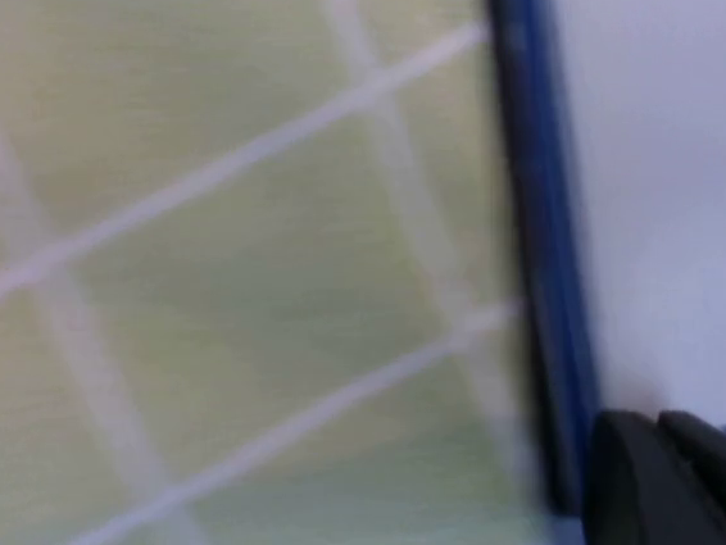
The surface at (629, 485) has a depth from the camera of 9.1 cm.
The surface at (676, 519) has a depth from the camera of 8.1 cm.
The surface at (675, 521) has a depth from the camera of 8.1 cm.
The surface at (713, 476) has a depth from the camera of 9.3 cm.
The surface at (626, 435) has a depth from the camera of 10.2 cm.
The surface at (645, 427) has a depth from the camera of 10.5 cm.
